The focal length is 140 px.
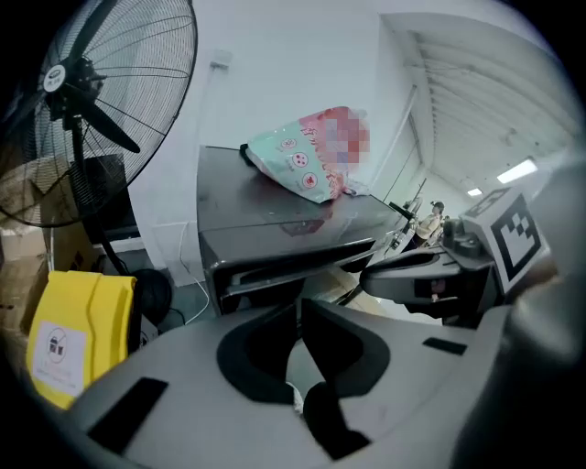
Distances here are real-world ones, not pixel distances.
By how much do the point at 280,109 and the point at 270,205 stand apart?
0.777 metres

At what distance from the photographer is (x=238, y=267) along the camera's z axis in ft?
0.333

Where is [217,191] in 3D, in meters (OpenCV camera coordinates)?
(-0.090, -0.048, 0.144)

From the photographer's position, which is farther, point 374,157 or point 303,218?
point 374,157

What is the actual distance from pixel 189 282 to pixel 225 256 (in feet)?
3.111

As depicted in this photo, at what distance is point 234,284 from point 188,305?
0.901m

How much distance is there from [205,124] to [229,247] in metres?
0.720

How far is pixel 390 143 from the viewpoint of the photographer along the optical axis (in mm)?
1380

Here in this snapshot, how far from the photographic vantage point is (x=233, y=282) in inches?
3.99

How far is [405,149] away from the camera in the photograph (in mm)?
2010

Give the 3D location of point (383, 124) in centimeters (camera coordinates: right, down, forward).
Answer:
(92.9, -115.8, 108.2)

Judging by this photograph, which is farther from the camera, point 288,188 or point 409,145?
point 409,145

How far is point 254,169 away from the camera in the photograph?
0.260m

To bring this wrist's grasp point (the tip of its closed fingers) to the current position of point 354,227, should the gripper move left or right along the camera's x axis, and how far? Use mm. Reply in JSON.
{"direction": "right", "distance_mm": 76}

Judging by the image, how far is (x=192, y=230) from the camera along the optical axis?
0.570 m

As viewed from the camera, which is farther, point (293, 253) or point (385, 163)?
point (385, 163)

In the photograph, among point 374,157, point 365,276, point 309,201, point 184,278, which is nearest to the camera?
point 365,276

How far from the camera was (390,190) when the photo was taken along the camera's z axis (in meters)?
2.789

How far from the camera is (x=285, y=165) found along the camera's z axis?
182 millimetres

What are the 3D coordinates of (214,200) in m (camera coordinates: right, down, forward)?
(-0.086, -0.036, 0.134)

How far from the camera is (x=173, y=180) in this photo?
0.529 meters

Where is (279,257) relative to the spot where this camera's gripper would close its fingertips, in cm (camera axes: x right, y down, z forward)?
(-2.1, -3.3, 0.4)

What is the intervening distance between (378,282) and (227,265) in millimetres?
143

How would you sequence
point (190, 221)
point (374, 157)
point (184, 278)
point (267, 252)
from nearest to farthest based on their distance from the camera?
point (267, 252) → point (190, 221) → point (184, 278) → point (374, 157)

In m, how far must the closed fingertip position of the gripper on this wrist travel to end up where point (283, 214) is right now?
0.088

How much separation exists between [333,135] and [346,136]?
2.81 inches

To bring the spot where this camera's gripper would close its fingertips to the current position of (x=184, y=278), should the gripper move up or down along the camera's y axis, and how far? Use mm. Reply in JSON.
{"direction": "down", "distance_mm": 222}
